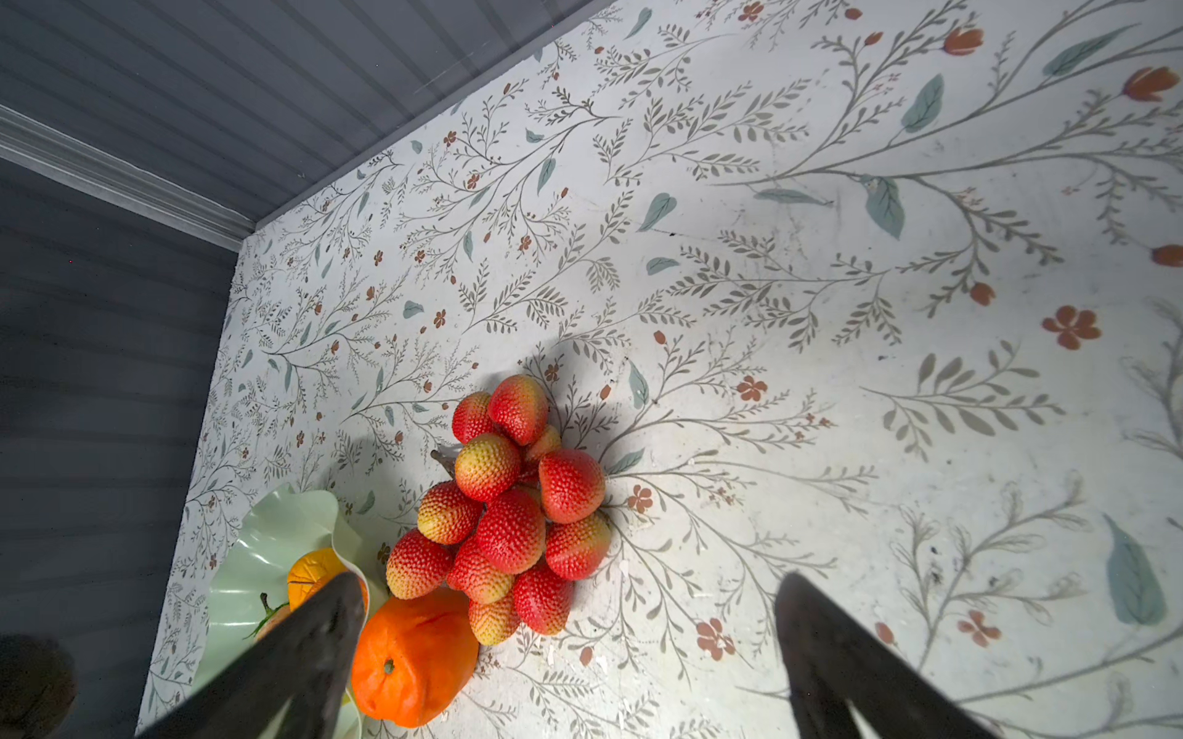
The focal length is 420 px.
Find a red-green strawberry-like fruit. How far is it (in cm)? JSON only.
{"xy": [569, 470], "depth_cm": 22.8}
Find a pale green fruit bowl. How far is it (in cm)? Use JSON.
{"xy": [293, 524], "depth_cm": 37.4}
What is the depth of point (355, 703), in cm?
25.7
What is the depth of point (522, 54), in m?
0.42
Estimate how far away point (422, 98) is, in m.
0.51
